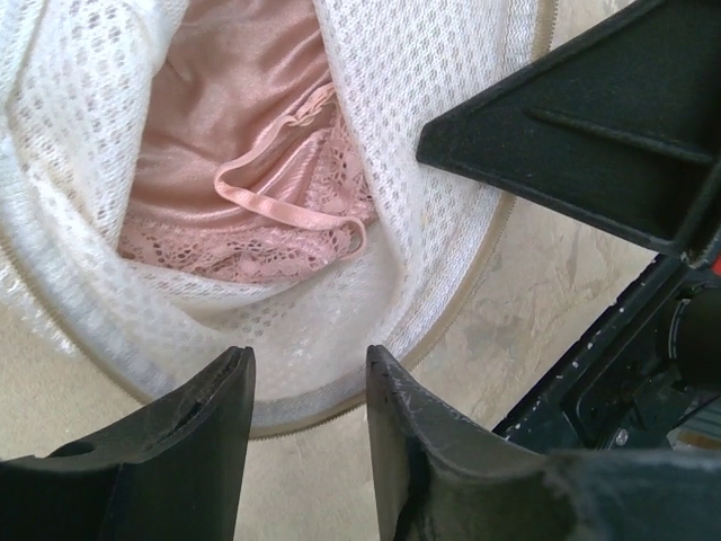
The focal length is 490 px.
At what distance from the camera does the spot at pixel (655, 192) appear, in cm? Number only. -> 13.0
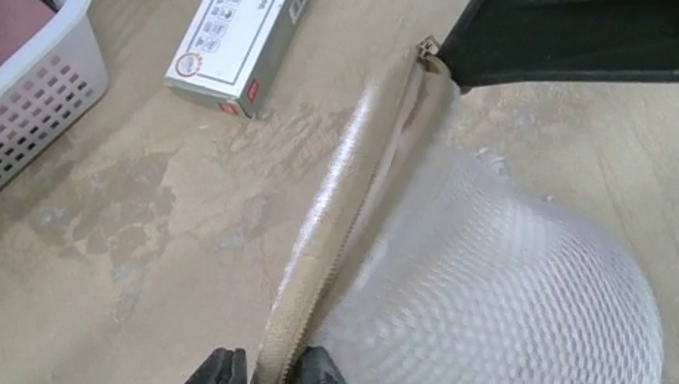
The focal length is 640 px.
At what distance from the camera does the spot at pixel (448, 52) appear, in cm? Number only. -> 20.8
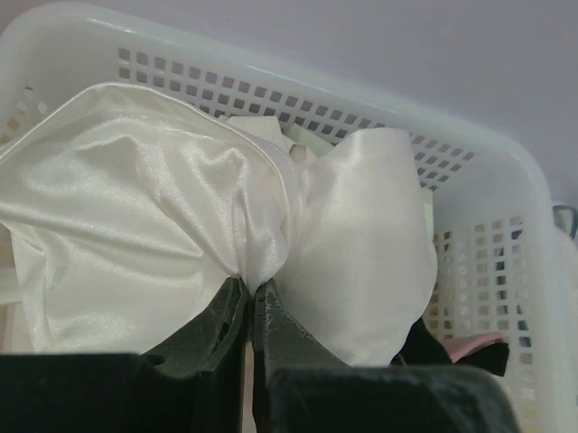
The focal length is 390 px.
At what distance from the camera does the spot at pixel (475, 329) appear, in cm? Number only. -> 27.5
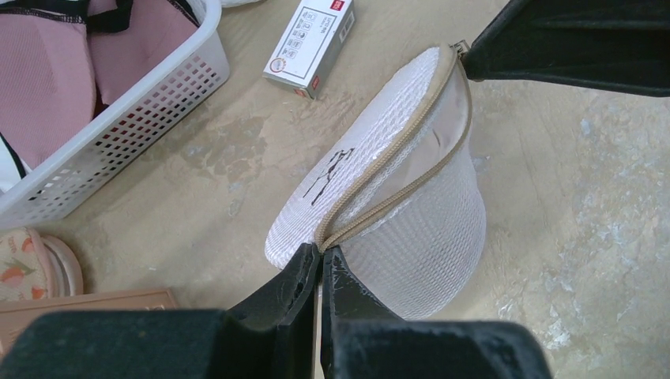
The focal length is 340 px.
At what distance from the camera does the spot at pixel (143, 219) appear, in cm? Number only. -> 38.6
